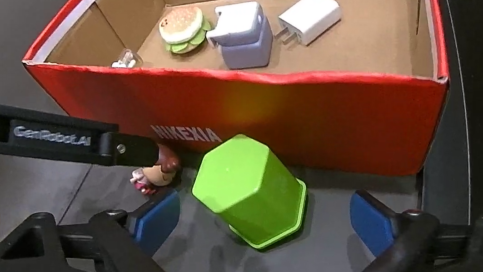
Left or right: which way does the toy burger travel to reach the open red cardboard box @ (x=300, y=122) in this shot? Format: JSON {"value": "right"}
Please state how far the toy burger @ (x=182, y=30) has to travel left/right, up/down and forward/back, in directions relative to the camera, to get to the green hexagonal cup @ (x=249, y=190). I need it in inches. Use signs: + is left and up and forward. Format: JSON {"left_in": -2.7, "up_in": -4.6, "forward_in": -5.6}
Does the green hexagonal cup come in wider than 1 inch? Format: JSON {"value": true}
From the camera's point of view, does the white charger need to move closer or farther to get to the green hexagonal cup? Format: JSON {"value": "closer"}
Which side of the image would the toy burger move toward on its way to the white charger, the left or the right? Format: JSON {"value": "right"}
